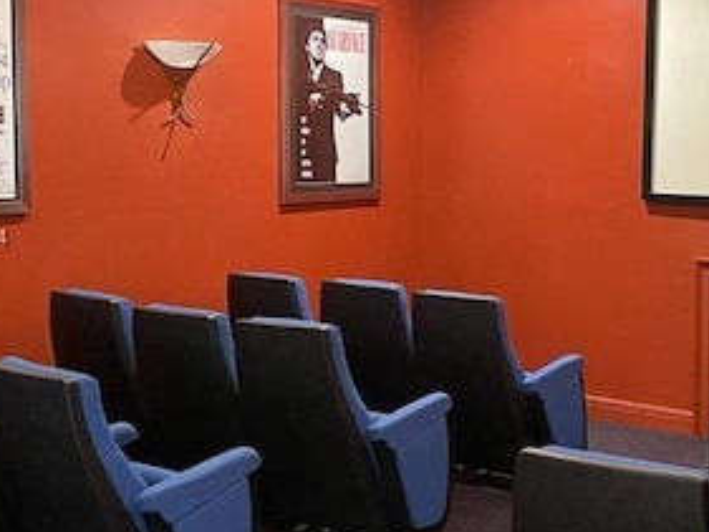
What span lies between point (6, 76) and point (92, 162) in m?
0.57

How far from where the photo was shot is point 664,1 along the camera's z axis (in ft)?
19.9

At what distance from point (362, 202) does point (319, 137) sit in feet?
1.79

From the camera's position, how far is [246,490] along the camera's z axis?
11.3ft

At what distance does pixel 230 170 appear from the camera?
19.8 feet

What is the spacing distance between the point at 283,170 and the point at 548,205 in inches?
63.2

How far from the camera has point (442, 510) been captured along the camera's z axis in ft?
13.8

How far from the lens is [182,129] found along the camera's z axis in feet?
19.0

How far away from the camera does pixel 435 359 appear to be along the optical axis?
4.71 m

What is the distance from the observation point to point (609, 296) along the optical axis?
21.2 ft

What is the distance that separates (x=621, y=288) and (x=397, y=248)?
4.86 ft

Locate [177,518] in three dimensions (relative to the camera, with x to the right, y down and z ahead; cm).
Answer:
(-48, 70, 323)

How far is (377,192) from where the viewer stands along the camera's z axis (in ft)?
22.7

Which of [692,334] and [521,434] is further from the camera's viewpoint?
[692,334]

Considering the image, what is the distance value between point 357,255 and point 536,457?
4600mm

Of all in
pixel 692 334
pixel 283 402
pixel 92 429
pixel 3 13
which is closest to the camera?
pixel 92 429

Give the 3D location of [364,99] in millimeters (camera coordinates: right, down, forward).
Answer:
(67, -999, 6756)

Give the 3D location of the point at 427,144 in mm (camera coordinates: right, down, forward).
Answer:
(477, -783, 7240)

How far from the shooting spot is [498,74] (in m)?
6.84

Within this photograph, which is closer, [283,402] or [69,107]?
[283,402]

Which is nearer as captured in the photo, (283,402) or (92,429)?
(92,429)

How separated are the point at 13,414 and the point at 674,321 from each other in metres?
4.01

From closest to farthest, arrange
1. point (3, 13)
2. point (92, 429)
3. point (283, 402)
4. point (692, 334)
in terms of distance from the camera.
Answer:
point (92, 429) < point (283, 402) < point (3, 13) < point (692, 334)
